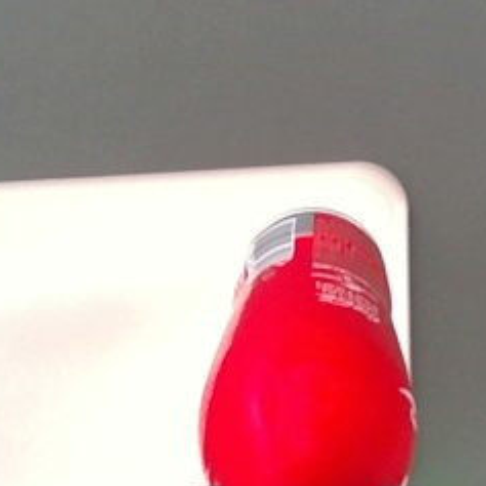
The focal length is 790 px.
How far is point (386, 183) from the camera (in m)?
0.55
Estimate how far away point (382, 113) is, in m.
0.53
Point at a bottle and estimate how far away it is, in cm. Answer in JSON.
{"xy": [306, 413], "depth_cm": 15.5}
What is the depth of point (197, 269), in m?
0.55
